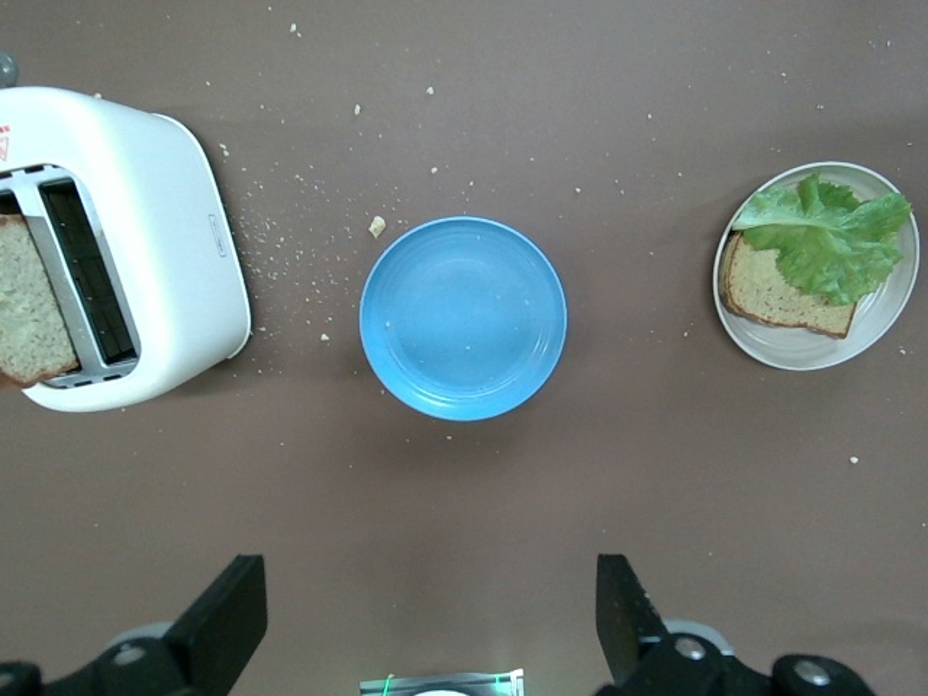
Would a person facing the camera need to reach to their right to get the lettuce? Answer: no
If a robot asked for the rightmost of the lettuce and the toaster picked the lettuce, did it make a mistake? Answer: no
